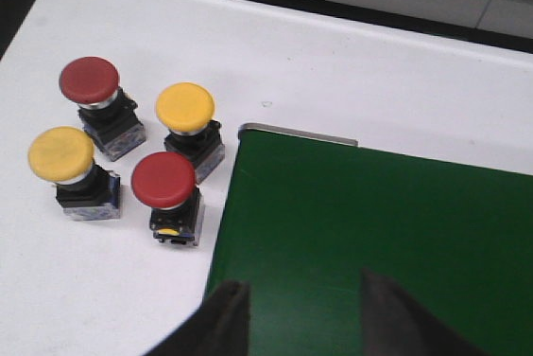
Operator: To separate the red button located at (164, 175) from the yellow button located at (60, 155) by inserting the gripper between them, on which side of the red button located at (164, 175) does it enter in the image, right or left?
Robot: left
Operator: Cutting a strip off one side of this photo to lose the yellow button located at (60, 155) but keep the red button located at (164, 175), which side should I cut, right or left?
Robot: left
